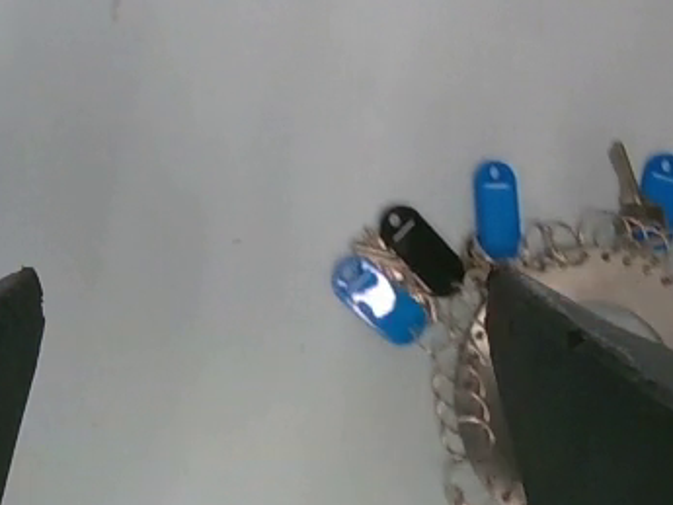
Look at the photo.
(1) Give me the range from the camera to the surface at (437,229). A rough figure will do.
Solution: Roughly 0.36 m.
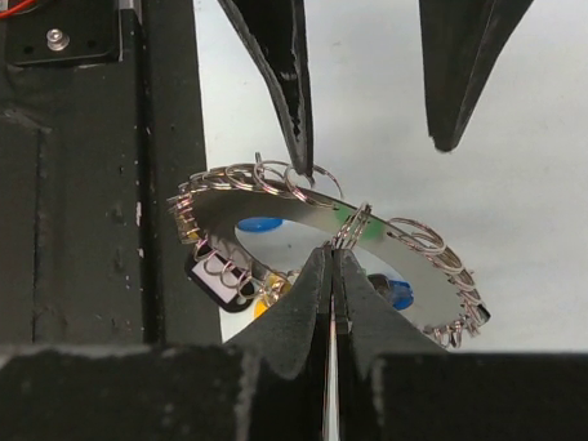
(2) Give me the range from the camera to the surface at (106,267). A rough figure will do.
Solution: Roughly 0.31 m.
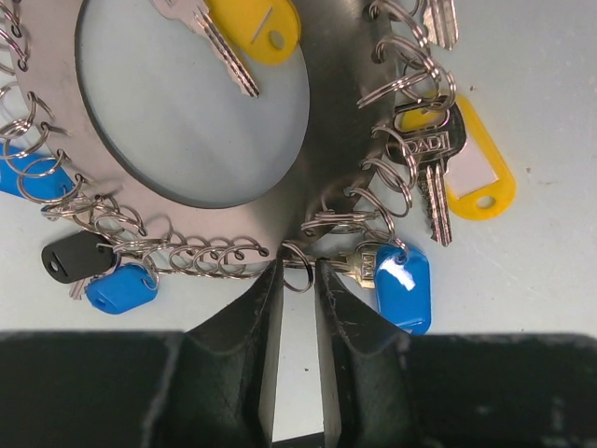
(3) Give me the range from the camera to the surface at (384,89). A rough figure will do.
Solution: Roughly 0.11 m.
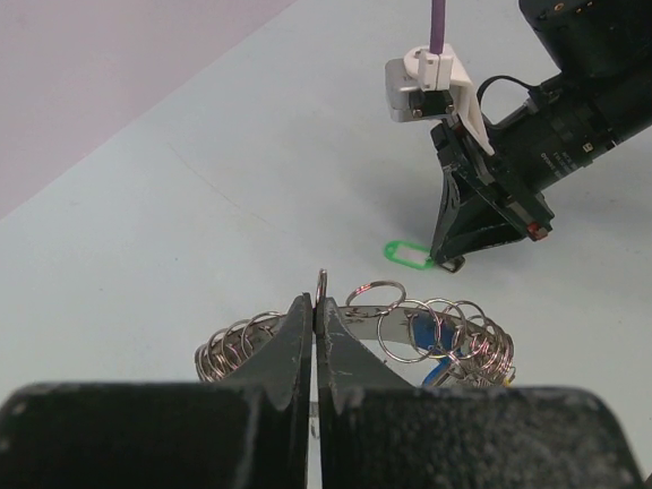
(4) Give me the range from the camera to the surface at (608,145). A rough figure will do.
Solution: Roughly 0.28 m.
